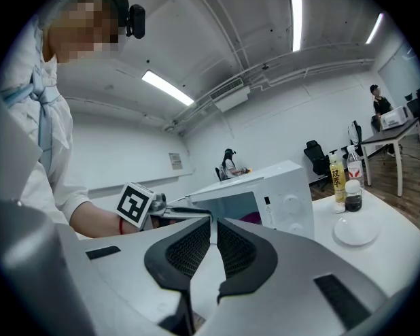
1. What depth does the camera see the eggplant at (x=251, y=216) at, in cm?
About 42.9 centimeters from the camera.
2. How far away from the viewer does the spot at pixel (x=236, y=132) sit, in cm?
It's roughly 274.5 centimeters from the lens.
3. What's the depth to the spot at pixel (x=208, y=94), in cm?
Somewhere near 220.6 centimeters.
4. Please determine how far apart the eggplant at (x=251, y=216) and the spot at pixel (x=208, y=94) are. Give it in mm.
approx 2700 millimeters
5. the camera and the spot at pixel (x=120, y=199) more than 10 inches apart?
nope
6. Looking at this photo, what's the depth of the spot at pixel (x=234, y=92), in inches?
That's 81.4 inches.
